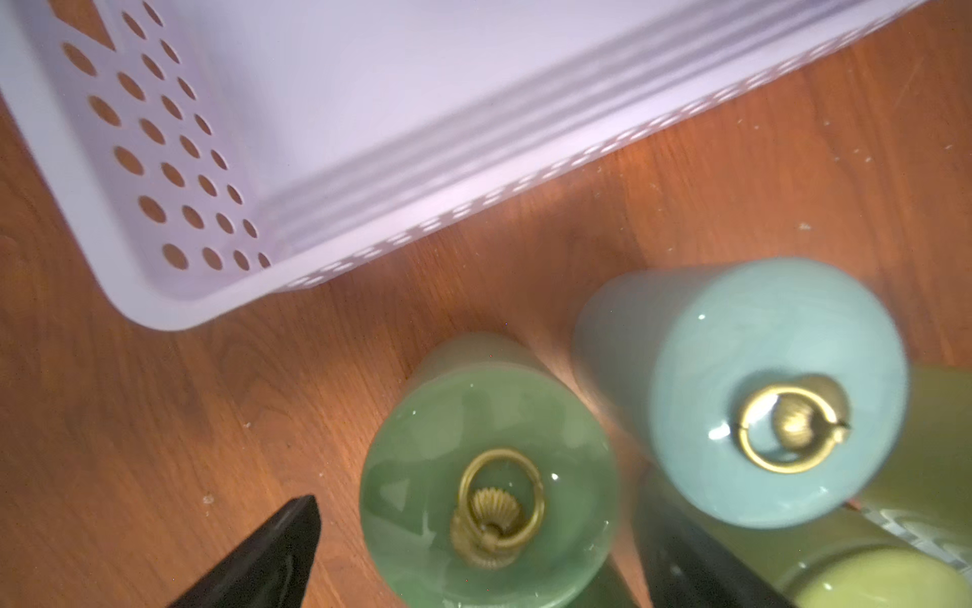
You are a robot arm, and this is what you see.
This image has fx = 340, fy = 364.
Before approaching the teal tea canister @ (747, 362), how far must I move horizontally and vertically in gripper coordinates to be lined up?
right by 7 centimetres and up by 3 centimetres
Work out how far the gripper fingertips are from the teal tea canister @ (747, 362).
about 8 centimetres
